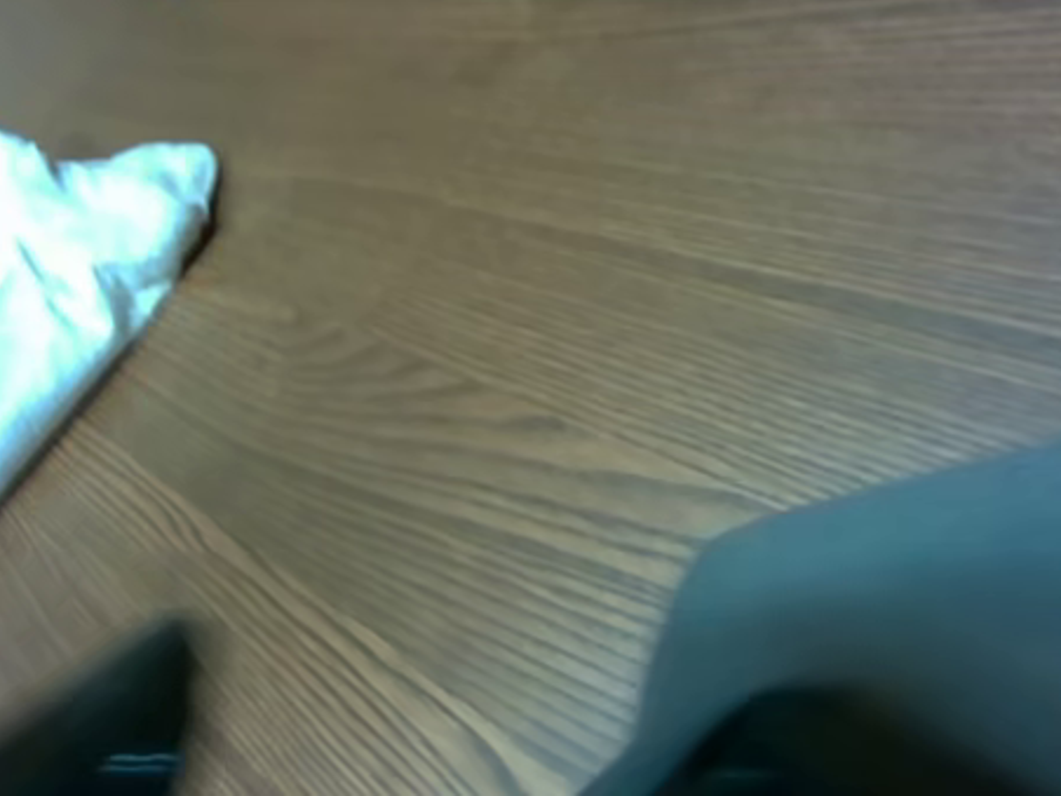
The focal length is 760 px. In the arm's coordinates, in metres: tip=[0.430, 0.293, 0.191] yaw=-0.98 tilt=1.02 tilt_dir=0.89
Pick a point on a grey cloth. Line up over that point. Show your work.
Grey cloth: pixel (977, 592)
Spot straight below the gripper: (702, 749)
Offset right in the image ≈ 0.091 m
Offset up in the image ≈ 0.042 m
Image right, in the arm's axes = (cos(yaw), sin(yaw)) = (cos(-0.98), sin(-0.98)) = (0.557, -0.830)
Image up, in the arm's axes = (-sin(yaw), cos(yaw)) = (0.830, 0.557)
Move = offset right × image right + offset up × image up = 0.091 × (0.557, -0.830) + 0.042 × (0.830, 0.557) = (0.086, -0.052) m
Target = tip + move = (0.430, 0.293) + (0.086, -0.052) = (0.516, 0.241) m
Length of the move = √(0.086² + (-0.052)²) = 0.100 m
Lined up before the move (within 0.02 m)? 0.100 ≥ 0.02, so no
